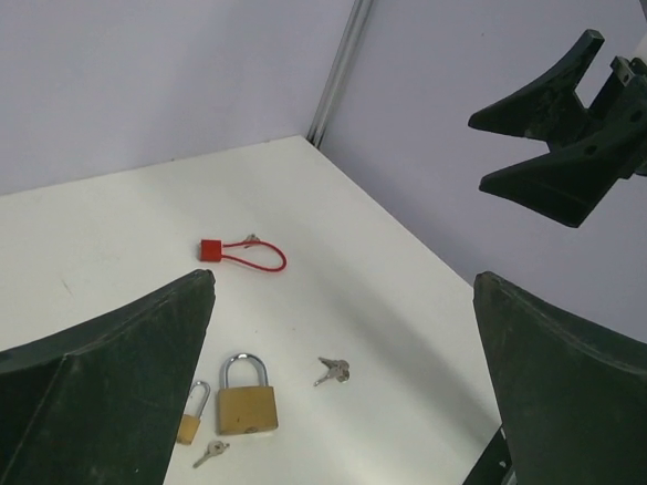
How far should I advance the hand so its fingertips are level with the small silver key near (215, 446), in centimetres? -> ~3.3 centimetres
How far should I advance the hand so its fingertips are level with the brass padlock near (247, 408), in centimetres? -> ~7.5 centimetres
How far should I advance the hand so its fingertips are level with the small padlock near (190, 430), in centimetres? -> ~4.5 centimetres
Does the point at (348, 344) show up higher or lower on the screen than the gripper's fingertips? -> lower
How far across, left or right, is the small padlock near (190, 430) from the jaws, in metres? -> 0.172 metres left
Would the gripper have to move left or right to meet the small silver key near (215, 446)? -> left
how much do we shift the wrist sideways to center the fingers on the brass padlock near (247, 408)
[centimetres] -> 11.8 centimetres left
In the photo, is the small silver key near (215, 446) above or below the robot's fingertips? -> below
